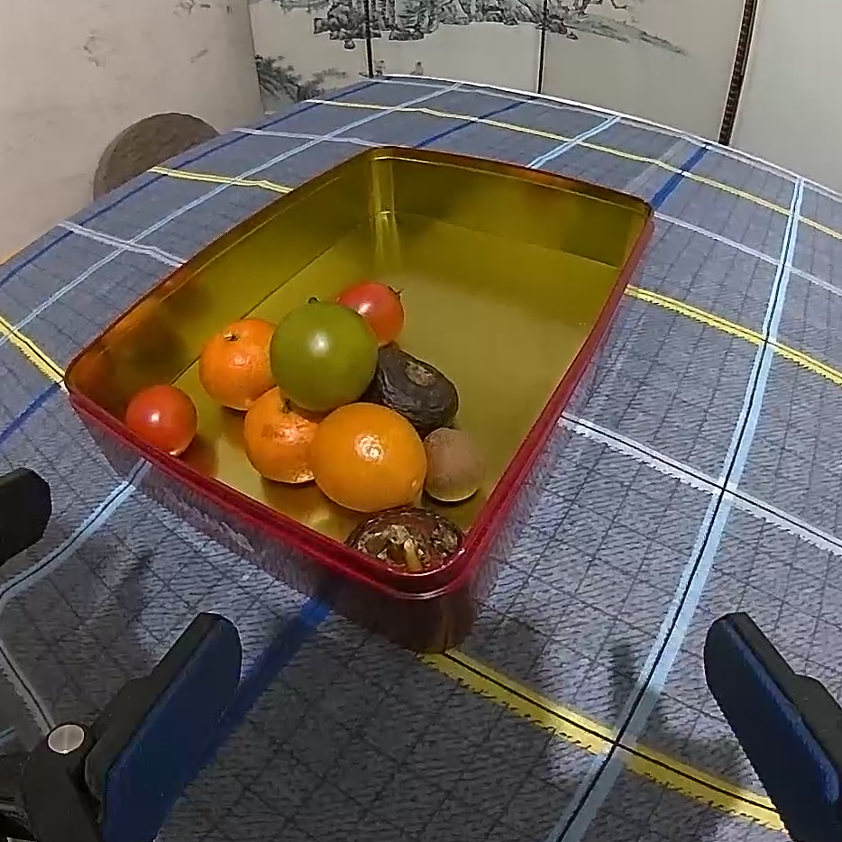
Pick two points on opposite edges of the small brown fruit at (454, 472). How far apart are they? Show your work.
Physical span ≈ 2.6 cm
Endpoints: (454, 429), (454, 505)
Span in pixels = 505 - 429 = 76 px
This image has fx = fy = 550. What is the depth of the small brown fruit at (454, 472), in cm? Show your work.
Depth = focal length * physical span / span in pixels = 550 * 2.6 / 76 = 18.8 cm
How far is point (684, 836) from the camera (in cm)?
12.5
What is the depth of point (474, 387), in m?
0.236
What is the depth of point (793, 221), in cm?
37.2
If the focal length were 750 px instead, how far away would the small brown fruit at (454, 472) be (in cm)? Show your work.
Depth = focal length * physical span / span in pixels = 750 * 2.6 / 76 = 25.7 cm
